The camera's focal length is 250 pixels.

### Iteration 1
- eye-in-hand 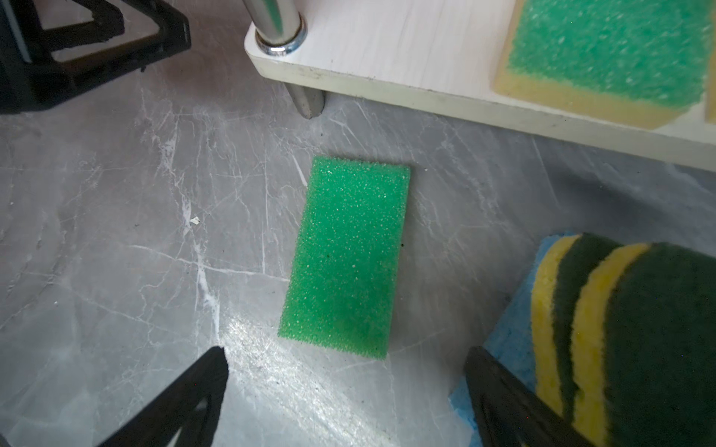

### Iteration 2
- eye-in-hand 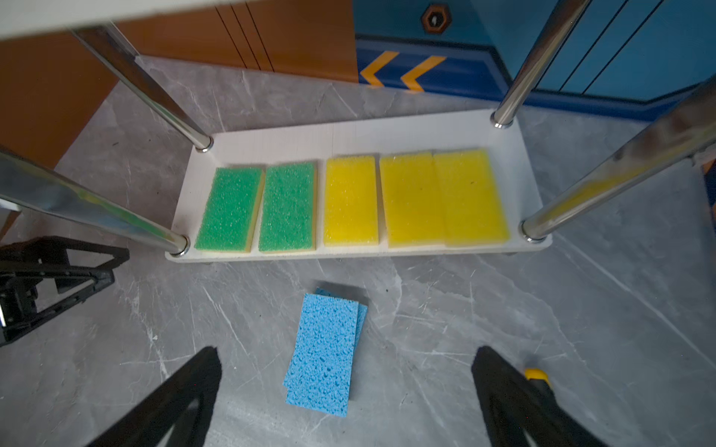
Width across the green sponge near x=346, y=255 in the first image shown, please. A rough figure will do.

Around 67 millimetres

